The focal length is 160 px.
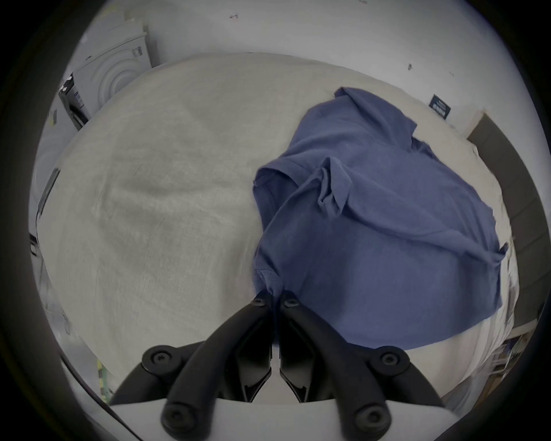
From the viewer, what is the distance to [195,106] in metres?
0.21

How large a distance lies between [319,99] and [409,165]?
0.19 metres

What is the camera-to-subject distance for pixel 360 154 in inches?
6.59

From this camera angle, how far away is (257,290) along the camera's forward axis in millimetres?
111

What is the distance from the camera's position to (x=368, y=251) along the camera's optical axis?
0.13 meters

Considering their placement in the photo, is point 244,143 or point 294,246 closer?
point 294,246

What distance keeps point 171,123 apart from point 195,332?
0.913 ft

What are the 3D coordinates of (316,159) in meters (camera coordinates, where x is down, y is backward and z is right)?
(-0.060, -0.148, 0.039)

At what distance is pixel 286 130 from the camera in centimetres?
18.8

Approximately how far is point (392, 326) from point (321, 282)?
0.09m

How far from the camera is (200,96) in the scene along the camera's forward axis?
0.23 m

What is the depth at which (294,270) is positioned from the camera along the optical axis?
0.12 metres

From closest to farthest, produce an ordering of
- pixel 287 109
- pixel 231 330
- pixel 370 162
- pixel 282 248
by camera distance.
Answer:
pixel 231 330 < pixel 282 248 < pixel 370 162 < pixel 287 109

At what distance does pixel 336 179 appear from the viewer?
133mm

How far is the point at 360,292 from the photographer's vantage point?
116 mm

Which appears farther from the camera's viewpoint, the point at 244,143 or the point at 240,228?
the point at 244,143

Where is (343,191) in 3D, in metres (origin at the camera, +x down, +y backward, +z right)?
(-0.026, -0.132, 0.059)

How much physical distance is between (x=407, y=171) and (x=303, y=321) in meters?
0.23

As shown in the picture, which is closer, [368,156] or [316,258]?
[316,258]

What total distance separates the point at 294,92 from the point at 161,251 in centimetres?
32.6

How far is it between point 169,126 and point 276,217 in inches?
8.98

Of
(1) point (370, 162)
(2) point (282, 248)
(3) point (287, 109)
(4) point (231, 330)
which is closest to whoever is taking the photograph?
(4) point (231, 330)

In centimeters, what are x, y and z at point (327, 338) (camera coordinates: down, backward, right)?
(5.2, -5.7, 2.3)
